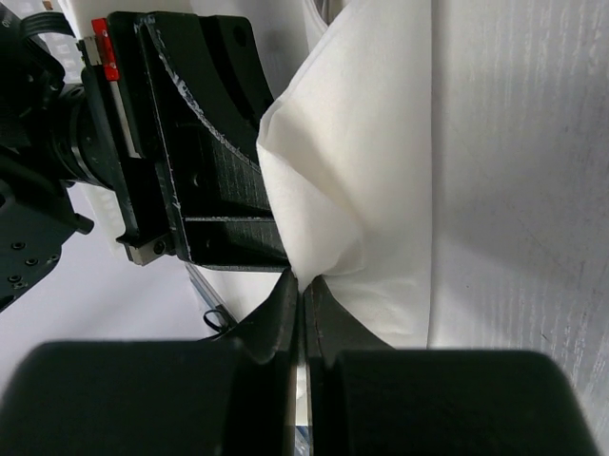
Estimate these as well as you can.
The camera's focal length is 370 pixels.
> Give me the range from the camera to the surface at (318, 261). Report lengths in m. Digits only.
0.127
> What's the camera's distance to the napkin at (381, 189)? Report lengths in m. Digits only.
0.136
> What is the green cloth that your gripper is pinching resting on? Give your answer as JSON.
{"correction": "the cloth is white, not green", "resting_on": "a light surface, greyish on the right"}
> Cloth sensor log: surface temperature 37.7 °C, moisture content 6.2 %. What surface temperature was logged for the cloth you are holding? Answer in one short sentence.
The cloth's logged surface temperature is 37.7 °C.
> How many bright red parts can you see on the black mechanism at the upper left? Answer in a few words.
Just one
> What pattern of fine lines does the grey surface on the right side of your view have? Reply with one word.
Striped
